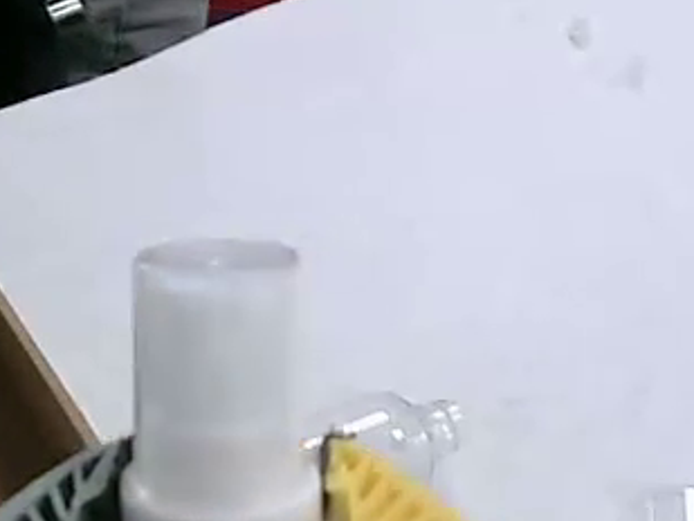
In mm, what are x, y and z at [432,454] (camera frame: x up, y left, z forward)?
(-62, -27, 332)

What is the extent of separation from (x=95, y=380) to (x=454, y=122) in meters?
0.187

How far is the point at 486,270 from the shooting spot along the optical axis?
1.249ft

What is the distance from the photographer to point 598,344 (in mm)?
368

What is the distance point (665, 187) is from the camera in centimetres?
42.1

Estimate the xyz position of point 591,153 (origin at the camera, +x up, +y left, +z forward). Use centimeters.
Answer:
(4.3, -9.8, 42.6)

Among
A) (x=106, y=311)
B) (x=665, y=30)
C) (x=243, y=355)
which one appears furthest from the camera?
(x=665, y=30)

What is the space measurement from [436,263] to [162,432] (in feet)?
0.918

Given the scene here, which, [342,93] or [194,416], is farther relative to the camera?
[342,93]

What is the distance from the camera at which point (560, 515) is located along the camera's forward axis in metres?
0.328

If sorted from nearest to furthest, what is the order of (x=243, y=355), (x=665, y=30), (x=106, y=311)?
(x=243, y=355), (x=106, y=311), (x=665, y=30)

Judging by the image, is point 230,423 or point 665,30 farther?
point 665,30

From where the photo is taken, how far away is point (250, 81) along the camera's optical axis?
0.425 m

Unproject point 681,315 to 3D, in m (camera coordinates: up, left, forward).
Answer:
(-0.020, -0.118, 0.382)

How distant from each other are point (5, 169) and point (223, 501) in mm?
302

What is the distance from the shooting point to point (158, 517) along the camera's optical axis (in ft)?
0.347

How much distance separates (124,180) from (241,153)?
0.158 feet

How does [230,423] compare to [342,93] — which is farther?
[342,93]

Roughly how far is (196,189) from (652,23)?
9.33 inches

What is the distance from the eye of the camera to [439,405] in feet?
1.128

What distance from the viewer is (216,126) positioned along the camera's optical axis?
40.6 centimetres

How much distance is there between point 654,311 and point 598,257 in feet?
0.091

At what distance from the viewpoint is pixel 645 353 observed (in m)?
0.370
